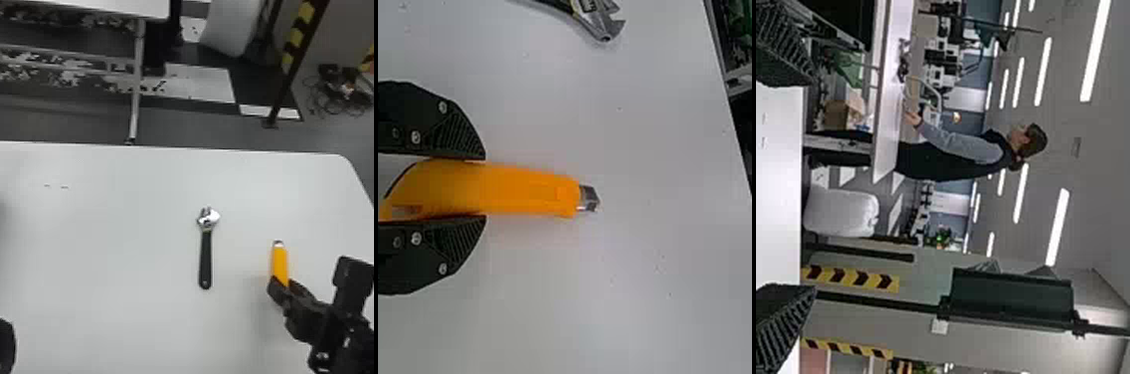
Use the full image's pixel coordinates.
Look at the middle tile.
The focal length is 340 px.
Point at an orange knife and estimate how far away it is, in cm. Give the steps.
Position in the image: (523, 189)
Edges: (389, 190), (587, 187)
Apparent size = √((587 - 389)² + (190 - 187)²) = 198 px
Real size ≈ 13.1 cm
Distance = focal length · real size / apparent size = 340 · 13.1 / 198 = 22.5 cm
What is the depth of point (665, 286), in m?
0.315
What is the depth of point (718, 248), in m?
0.386
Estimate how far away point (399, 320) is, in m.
0.171
